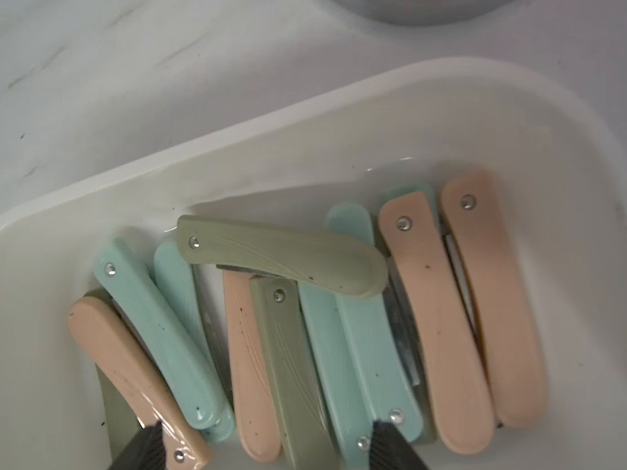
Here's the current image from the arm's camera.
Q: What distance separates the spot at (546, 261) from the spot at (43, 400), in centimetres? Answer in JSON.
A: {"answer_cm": 23.6}
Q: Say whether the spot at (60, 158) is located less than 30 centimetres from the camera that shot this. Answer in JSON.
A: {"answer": true}
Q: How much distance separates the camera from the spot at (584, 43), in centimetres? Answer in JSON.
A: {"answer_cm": 17.8}
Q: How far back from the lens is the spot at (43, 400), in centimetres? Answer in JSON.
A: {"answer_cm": 17.8}
